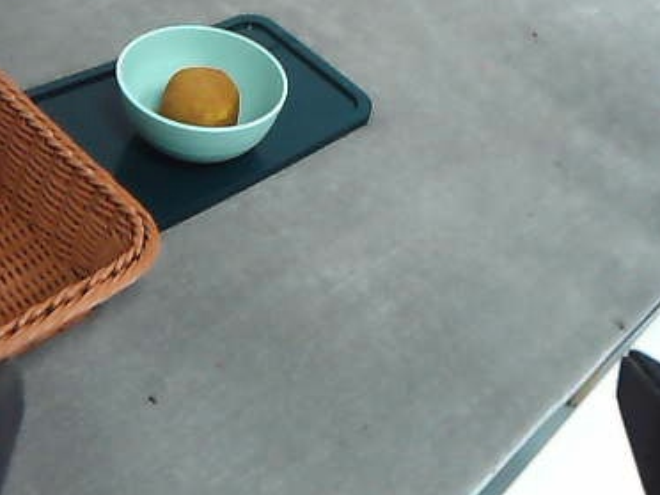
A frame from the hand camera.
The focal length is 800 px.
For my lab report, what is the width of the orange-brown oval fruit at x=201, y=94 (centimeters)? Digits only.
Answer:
5.4
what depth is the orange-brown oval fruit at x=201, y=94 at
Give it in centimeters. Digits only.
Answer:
56.6
